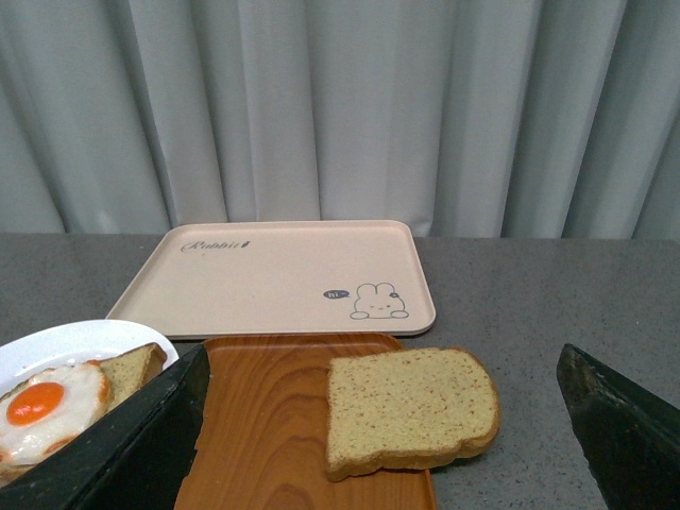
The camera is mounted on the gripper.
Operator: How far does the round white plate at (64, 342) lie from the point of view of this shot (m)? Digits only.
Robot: 0.429
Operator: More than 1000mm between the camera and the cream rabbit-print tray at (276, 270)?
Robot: Nope.
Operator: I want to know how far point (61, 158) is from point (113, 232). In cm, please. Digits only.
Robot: 13.0
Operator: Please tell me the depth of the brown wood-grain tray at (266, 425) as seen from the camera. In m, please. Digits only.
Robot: 0.365
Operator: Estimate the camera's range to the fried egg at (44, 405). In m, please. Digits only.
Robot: 0.326
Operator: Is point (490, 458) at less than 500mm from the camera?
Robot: Yep.
